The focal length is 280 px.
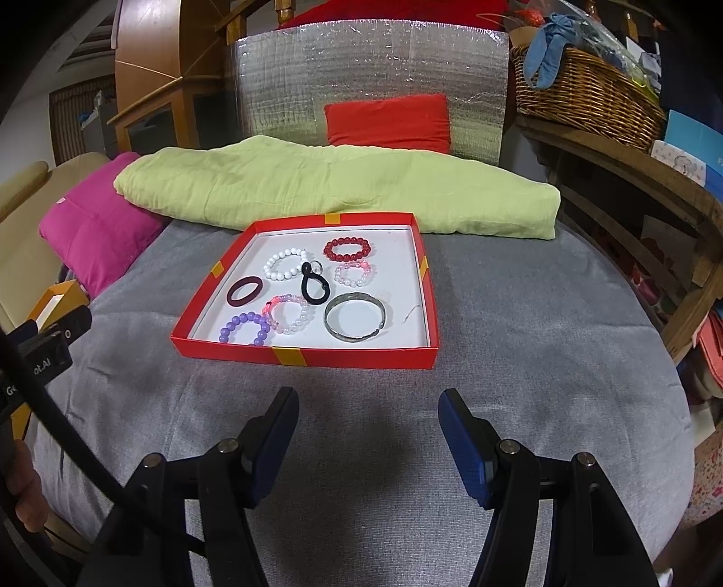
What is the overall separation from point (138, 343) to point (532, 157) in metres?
1.233

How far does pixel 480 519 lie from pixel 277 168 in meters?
0.561

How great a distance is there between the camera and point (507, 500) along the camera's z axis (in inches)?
2.04

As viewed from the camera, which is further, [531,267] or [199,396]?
[531,267]

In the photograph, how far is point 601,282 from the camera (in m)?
0.338

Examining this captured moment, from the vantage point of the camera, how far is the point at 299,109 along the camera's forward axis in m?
0.765

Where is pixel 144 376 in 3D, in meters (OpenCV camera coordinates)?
(-0.244, 0.064, 0.229)

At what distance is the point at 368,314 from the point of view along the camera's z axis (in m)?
0.282

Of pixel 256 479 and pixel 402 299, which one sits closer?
pixel 256 479

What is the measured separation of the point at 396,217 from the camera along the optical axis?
1.329 feet

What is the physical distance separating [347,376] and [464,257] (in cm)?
24.8

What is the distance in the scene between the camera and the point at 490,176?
0.411 m

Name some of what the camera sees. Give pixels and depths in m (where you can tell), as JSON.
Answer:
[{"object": "red cushion", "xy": [388, 121], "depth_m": 0.716}, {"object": "silver bangle", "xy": [356, 317]}, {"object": "wicker basket", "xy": [587, 94]}, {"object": "folded green blanket", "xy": [334, 190], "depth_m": 0.419}, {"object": "red tray", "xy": [312, 355], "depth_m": 0.228}, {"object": "dark red ring", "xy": [245, 290]}]

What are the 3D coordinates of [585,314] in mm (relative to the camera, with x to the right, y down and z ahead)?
(292, -5, 286)

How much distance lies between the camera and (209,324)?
28.0cm

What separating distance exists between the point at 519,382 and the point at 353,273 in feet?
0.732

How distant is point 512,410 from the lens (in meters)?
0.201

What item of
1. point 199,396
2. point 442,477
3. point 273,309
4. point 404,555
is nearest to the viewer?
point 404,555
